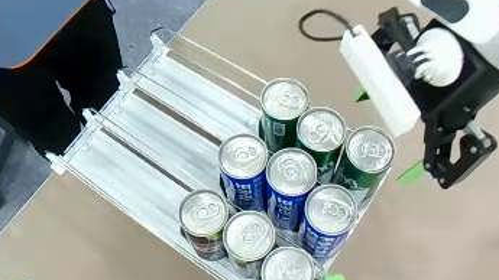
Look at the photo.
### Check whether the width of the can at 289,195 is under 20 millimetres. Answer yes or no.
no

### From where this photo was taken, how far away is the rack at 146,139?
70.5 centimetres

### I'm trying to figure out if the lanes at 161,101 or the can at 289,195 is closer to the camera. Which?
the can

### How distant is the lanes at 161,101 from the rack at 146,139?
6.0 centimetres

